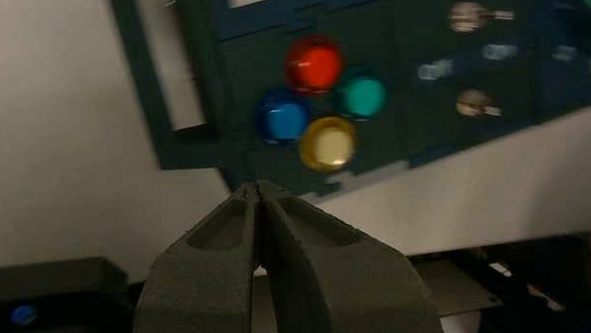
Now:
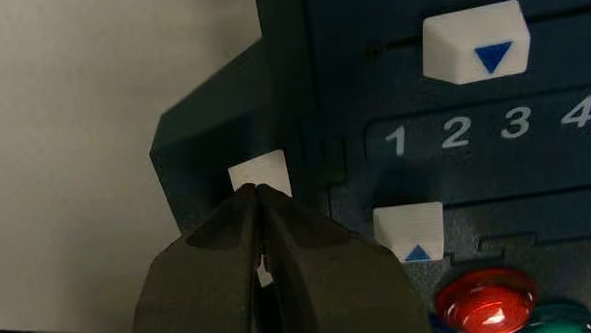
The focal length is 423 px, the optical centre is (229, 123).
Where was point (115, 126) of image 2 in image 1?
[58, 39]
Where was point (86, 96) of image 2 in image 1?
[37, 14]
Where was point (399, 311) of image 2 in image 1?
on the gripper
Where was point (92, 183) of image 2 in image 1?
[35, 96]
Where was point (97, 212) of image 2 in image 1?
[36, 127]
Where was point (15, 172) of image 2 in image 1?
out of view
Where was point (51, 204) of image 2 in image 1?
out of view
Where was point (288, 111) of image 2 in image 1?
out of view
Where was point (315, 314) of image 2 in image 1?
on the gripper
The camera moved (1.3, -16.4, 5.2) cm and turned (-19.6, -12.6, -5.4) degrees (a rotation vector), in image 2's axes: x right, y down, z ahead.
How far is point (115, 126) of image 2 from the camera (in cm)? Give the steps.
In image 1: (58, 39)
Lens distortion: small
Without the rotation = (58, 39) rotated by (19.6, 12.6, 5.4) degrees = (160, -132)
Shift in y = -132 - 126 = -258 px
Pixels from centre = -132 - 123 = -255 px
Depth = (focal length * move down - pixels from centre * move ahead) / shift = (423 * (-16.4) - (-255) * 5.2) / (-258) = (-6937.2 - (-1326)) / (-258) = -5611.2 / (-258) = 21.7 cm
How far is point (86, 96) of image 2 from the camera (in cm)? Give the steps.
In image 1: (37, 14)
Lens distortion: small
Without the rotation = (37, 14) rotated by (19.6, 12.6, 5.4) degrees = (138, -163)
Shift in y = -163 - 96 = -259 px
Pixels from centre = -163 - 123 = -286 px
Depth = (focal length * move down - pixels from centre * move ahead) / shift = (423 * (-16.4) - (-286) * 5.2) / (-259) = (-6937.2 - (-1487.2)) / (-259) = -5450 / (-259) = 21.0 cm
